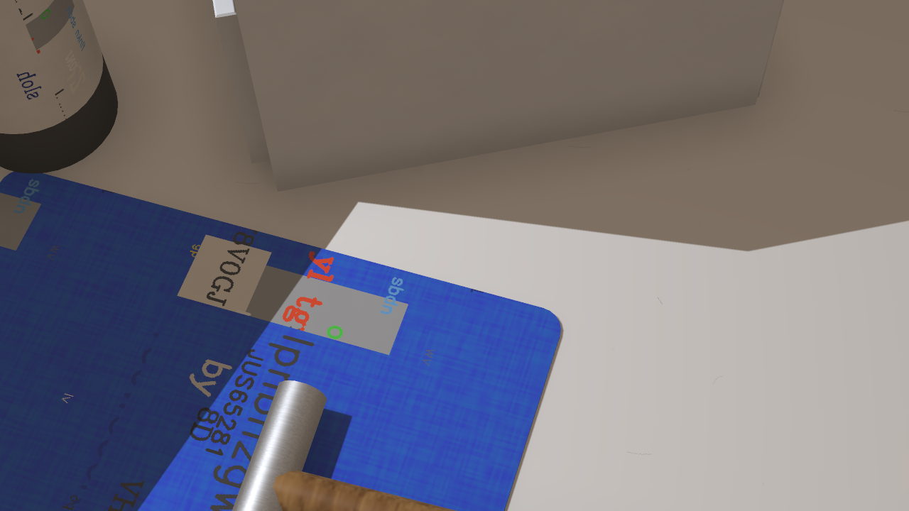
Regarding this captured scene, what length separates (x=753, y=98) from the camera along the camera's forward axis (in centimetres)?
87.0

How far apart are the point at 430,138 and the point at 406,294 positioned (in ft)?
0.303

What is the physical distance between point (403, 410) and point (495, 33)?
0.670 feet

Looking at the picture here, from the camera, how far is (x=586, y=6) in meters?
0.765

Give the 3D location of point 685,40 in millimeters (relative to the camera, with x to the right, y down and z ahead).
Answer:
(127, -118, 808)

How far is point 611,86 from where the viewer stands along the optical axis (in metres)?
0.830

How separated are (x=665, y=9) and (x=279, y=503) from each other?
12.84 inches

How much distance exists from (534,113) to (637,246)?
96 mm

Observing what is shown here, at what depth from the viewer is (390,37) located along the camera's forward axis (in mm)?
754

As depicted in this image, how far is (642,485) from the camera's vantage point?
756 mm

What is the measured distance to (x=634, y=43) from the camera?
801 mm

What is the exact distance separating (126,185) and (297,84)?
14.6 cm

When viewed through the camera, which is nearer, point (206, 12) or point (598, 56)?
point (598, 56)

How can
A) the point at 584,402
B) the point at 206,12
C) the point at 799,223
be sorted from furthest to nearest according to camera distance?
the point at 206,12, the point at 799,223, the point at 584,402

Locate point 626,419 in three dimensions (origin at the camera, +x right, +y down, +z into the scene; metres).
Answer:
(0.090, 0.087, 0.775)

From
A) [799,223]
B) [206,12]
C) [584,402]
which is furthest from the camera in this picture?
[206,12]

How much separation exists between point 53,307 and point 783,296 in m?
0.403

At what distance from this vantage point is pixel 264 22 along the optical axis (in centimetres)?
72.4

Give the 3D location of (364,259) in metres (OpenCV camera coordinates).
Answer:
(-0.051, 0.002, 0.828)

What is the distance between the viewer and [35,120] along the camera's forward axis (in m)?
0.818

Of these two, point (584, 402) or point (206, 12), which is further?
point (206, 12)

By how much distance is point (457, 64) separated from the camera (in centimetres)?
78.4
